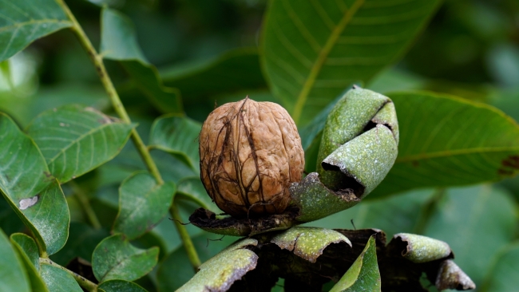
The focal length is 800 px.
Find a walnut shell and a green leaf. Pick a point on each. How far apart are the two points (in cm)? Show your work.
Walnut shell: pixel (250, 157), depth ≈ 24.8 cm
Green leaf: pixel (135, 61), depth ≈ 33.4 cm
Gap in the image plane ≈ 6.3 cm
Depth gap = 33.4 − 24.8 = 8.6 cm
Straight-line distance = √(gap in the image plane² + depth gap²) = √(6.3² + 8.6²) = 10.7 cm
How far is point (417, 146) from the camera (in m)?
0.324
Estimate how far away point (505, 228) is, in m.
0.407
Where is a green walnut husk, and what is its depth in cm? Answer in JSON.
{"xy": [336, 167], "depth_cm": 24.0}
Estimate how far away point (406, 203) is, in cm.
38.1
